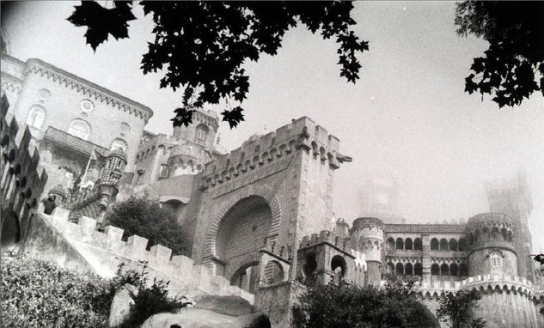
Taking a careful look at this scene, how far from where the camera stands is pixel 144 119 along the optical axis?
202 ft

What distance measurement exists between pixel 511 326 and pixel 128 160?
125 feet

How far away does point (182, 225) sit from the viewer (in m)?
41.8

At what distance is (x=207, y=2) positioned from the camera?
800cm

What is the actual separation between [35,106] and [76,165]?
22.5ft

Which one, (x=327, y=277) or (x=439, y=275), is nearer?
(x=327, y=277)

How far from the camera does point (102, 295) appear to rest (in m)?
22.0

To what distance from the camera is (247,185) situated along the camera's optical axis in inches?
1500

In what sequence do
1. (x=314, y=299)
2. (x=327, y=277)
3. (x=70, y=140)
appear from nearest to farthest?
1. (x=314, y=299)
2. (x=327, y=277)
3. (x=70, y=140)

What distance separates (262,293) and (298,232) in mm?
6343

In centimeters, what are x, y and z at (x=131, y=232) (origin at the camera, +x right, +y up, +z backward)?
(-853, -416, -3606)

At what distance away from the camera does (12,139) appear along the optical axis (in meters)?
13.8

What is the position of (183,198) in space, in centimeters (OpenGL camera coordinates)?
(-641, -252, -4288)

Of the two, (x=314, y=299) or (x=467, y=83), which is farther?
(x=314, y=299)

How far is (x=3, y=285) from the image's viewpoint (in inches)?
782

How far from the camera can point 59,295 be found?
69.8ft

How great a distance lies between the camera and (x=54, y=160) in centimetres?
5194

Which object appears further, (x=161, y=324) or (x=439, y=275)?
(x=439, y=275)

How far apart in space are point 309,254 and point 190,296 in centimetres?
693

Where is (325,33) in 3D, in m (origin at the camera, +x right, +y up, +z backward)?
(0.78, 1.91, -8.67)

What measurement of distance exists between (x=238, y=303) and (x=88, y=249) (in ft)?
23.9

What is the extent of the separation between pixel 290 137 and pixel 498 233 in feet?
117

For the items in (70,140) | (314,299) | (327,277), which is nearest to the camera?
(314,299)
